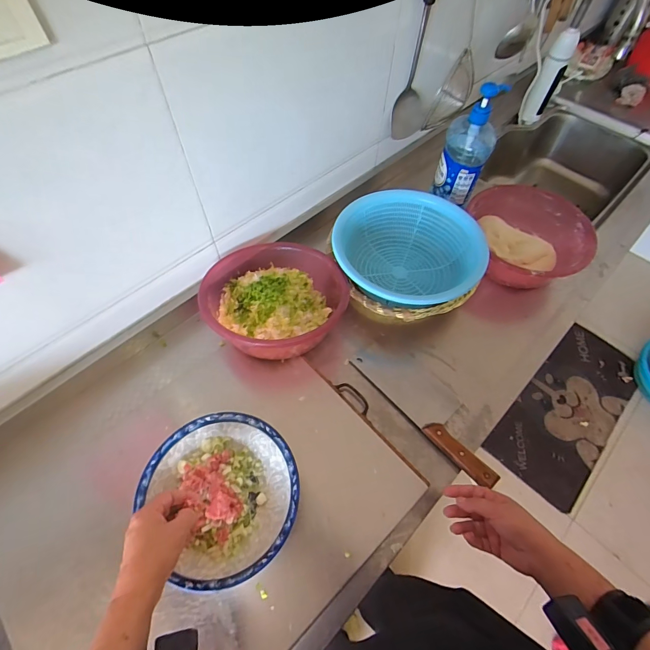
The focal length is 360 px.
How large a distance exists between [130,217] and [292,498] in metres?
0.435

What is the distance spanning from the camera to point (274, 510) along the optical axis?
1.583 feet

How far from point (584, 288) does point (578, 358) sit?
935 millimetres

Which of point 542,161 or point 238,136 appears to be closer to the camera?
point 238,136

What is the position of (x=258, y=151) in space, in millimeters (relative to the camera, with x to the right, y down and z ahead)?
(-117, -306, 630)

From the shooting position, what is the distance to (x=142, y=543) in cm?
35.2

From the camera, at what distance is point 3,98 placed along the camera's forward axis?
12.93 inches

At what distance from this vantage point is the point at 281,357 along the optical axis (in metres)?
0.597

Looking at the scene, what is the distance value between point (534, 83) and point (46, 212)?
3.982 ft

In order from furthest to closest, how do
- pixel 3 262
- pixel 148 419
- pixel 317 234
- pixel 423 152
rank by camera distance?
pixel 423 152 → pixel 317 234 → pixel 148 419 → pixel 3 262

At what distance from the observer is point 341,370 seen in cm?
63.6

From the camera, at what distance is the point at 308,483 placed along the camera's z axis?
20.62 inches

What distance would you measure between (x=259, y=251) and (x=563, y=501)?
4.280ft

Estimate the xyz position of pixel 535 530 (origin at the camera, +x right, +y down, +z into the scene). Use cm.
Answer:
(23.4, 22.9, 39.7)

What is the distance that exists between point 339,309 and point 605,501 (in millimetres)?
1280

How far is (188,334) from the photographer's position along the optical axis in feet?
2.202

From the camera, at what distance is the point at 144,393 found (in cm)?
60.5

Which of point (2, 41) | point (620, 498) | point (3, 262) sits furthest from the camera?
point (620, 498)

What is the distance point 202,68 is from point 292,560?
0.654m

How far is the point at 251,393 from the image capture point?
1.969ft

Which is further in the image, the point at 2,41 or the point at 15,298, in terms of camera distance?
the point at 15,298

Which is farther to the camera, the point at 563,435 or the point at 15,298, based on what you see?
the point at 563,435

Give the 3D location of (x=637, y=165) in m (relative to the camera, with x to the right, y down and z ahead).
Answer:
(0.931, -0.475, 1.063)
